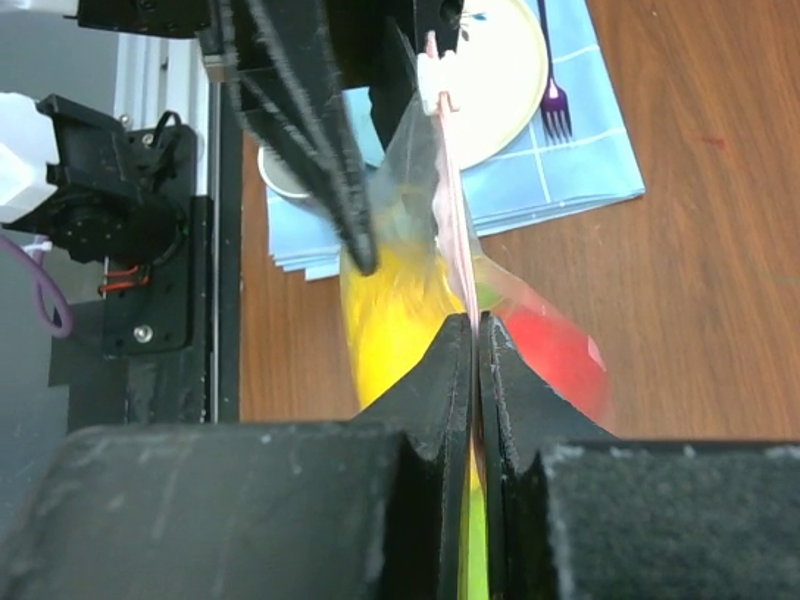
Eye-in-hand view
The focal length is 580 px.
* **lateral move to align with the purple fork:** 6.2 centimetres to the right
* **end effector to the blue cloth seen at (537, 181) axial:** 27.3 centimetres
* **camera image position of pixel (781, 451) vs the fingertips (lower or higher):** Lower
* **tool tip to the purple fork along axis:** 33.6 centimetres
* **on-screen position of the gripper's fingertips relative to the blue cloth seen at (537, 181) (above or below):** Below
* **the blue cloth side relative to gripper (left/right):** Right
